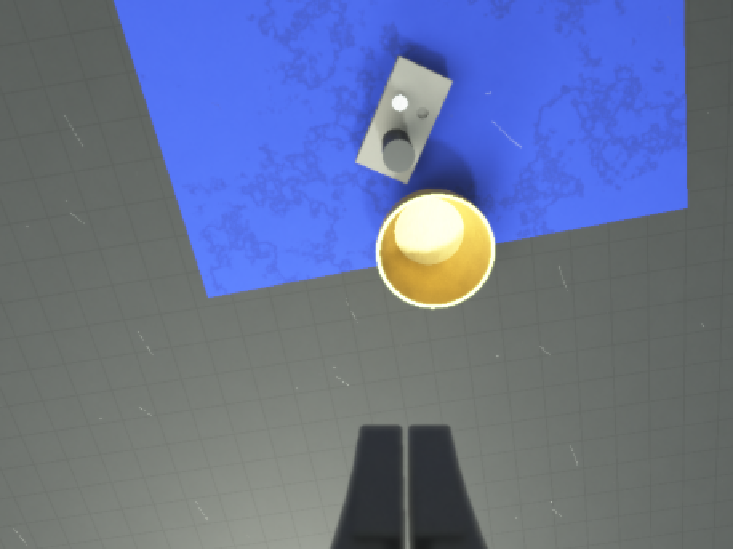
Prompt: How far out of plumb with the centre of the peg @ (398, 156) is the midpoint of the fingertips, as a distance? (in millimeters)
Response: 11

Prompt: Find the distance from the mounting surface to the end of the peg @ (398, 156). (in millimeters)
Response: 57

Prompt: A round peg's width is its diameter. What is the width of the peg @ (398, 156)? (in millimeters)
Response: 20

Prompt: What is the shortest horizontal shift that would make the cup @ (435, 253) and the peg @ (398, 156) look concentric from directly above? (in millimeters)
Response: 74

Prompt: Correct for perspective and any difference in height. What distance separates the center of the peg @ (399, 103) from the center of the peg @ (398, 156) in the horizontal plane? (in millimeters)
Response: 27

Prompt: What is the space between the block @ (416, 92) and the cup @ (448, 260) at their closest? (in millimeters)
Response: 7

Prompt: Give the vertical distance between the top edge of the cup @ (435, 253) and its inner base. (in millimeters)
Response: 54

